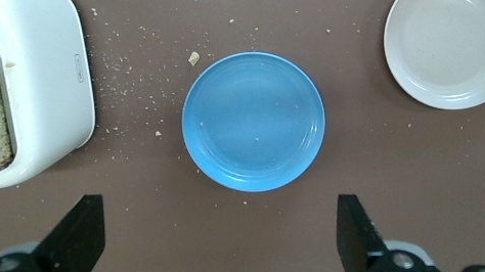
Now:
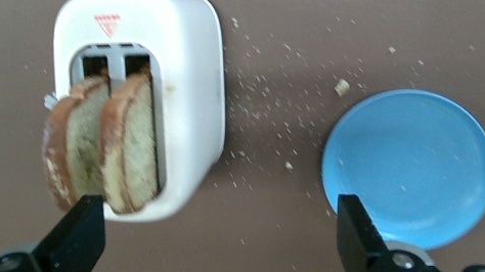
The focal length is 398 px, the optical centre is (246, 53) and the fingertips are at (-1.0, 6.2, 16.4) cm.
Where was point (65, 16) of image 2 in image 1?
out of view
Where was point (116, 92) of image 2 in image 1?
out of view
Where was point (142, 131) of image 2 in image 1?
out of view
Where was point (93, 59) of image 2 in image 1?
out of view
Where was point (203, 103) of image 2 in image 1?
[52, 79]
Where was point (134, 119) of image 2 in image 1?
out of view
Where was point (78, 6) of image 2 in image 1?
out of view
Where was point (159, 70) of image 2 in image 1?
out of view
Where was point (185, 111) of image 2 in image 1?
[28, 84]
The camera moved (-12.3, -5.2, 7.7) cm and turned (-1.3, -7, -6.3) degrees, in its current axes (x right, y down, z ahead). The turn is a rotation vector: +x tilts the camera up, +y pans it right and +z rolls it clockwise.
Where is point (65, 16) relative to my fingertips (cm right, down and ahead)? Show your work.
Same point in image 1: out of view, so can't triangulate
Depth: about 35.8 cm
Right of the camera = (x - centre x) * depth / focal length = (65 - 246) * 35.8 / 398 = -16.3 cm
Down from the camera = (y - centre y) * depth / focal length = (16 - 53) * 35.8 / 398 = -3.3 cm
From the fingertips = (right, down, depth) - fingertips = (-16.3, -3.3, 35.8) - (-1.0, 6.2, 16.4) = (-15.3, -9.5, 19.4) cm
Would the fingertips close on that exact spot? no
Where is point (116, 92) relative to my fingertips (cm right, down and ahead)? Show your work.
Same point in image 1: out of view, so can't triangulate
Depth: about 31.8 cm
Right of the camera = (x - centre x) * depth / focal length = (116 - 246) * 31.8 / 398 = -10.4 cm
Down from the camera = (y - centre y) * depth / focal length = (92 - 53) * 31.8 / 398 = 3.1 cm
From the fingertips = (right, down, depth) - fingertips = (-10.4, 3.1, 31.8) - (-1.0, 6.2, 16.4) = (-9.4, -3.1, 15.4) cm
Would the fingertips close on that exact spot? no
